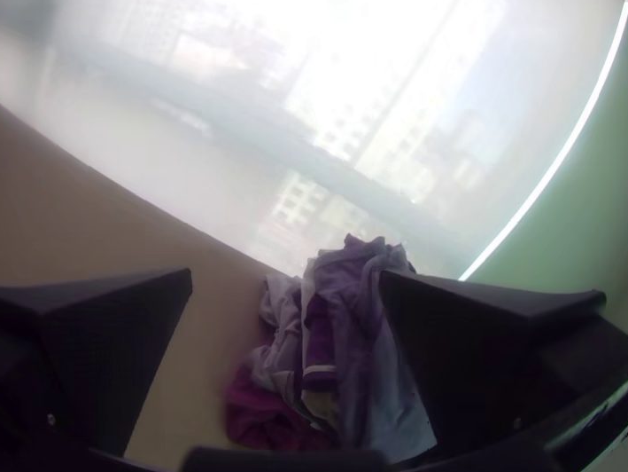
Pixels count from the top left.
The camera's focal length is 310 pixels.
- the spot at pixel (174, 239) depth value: 52.6 cm
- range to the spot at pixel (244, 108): 57.0 cm
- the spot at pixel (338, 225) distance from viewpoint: 71.3 cm
